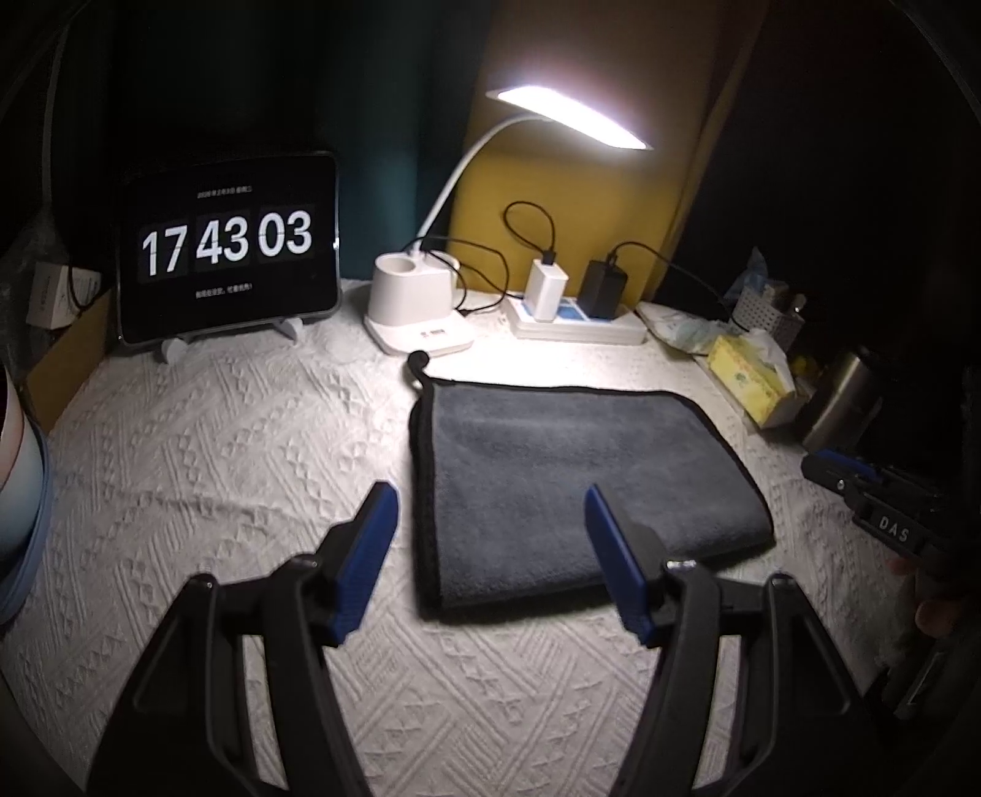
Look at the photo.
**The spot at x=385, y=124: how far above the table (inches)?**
8.1

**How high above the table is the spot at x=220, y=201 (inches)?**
5.1

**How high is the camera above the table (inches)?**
8.5

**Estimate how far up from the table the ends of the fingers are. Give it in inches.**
4.2

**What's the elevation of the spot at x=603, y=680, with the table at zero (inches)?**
0.0

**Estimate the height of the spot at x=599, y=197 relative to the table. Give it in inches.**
6.7

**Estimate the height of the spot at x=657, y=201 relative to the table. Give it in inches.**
7.6

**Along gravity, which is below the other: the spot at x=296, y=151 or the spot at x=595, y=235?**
spot at x=595, y=235

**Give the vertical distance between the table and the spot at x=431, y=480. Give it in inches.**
0.8

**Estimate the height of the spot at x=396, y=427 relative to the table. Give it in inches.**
0.0

